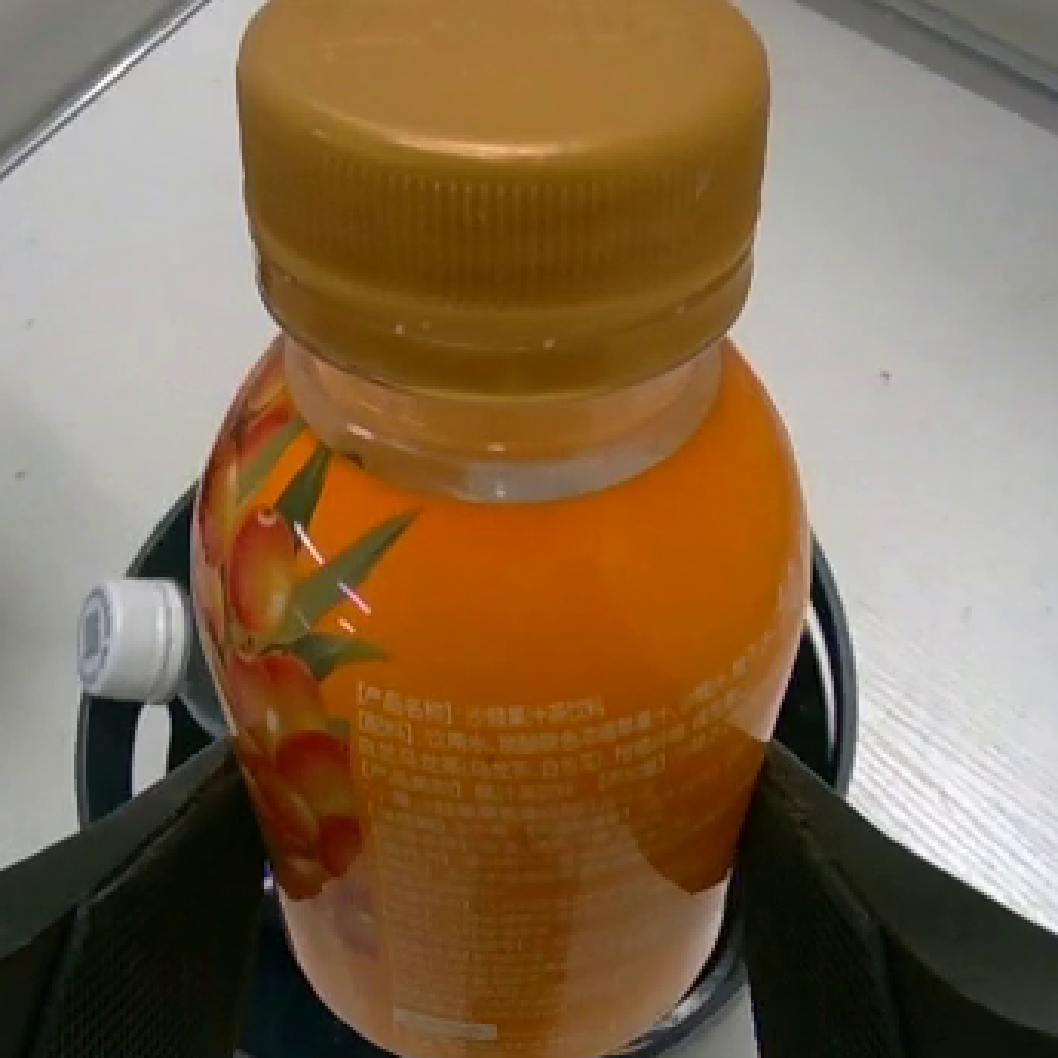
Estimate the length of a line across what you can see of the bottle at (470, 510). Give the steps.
Real size ≈ 5.6 cm
Opposite edges: (197, 510), (801, 510)
Size in pixels = 801 - 197 = 604 px
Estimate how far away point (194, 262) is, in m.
0.68
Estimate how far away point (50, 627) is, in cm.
60.1
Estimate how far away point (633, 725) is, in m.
0.10
